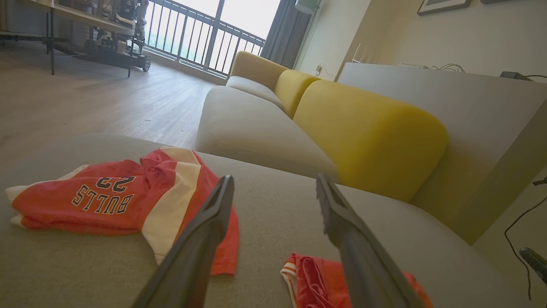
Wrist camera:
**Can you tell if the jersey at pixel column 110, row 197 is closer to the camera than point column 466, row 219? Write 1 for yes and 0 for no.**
1

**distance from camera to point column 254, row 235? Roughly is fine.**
It's roughly 31 cm from the lens.

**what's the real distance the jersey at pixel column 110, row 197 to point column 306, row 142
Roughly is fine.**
The distance is about 84 cm.

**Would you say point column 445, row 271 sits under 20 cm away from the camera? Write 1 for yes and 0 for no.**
0

